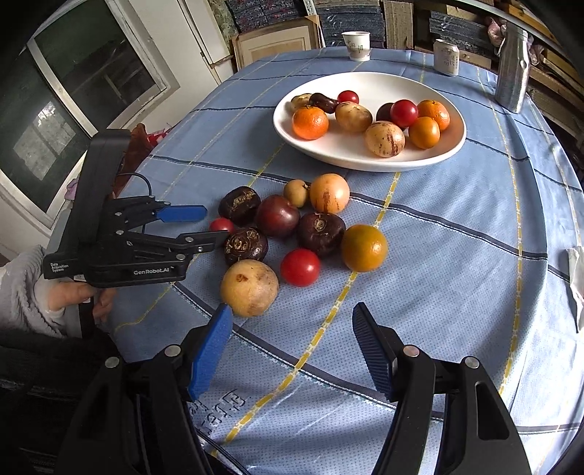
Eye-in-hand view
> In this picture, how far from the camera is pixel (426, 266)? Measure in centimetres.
Its depth is about 16.5 centimetres.
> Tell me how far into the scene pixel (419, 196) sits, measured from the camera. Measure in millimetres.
Approximately 196 millimetres.
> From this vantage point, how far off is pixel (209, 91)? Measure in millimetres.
About 1207 millimetres from the camera.
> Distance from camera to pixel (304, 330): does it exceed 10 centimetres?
yes
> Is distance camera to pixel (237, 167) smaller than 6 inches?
no
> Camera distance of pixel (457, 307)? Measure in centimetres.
Around 14.1 centimetres.
